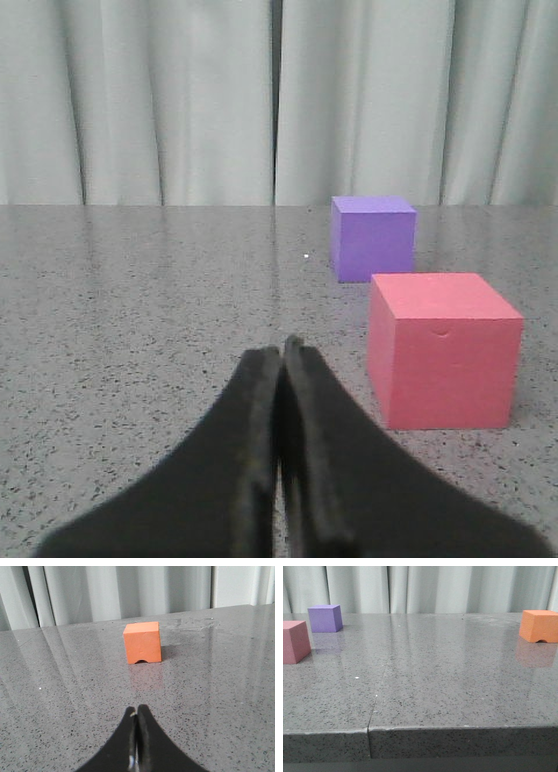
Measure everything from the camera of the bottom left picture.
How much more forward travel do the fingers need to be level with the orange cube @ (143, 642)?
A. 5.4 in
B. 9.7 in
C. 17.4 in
B. 9.7 in
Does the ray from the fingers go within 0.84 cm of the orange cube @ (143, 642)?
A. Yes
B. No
B. No
